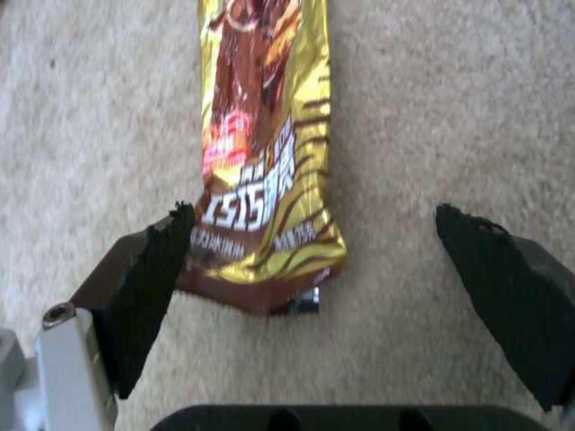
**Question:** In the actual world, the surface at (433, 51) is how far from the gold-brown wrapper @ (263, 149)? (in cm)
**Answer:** 9 cm

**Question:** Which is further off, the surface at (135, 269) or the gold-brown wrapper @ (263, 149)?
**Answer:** the gold-brown wrapper @ (263, 149)

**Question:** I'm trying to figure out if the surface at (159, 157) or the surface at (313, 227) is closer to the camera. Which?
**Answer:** the surface at (313, 227)

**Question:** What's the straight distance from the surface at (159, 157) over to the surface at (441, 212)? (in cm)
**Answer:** 15 cm

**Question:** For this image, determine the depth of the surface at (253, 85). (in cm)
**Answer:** 15 cm

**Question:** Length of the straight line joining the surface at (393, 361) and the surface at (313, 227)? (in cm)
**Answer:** 6 cm

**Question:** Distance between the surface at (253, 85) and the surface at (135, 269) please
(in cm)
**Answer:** 10 cm

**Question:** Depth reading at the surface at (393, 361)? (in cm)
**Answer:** 12 cm

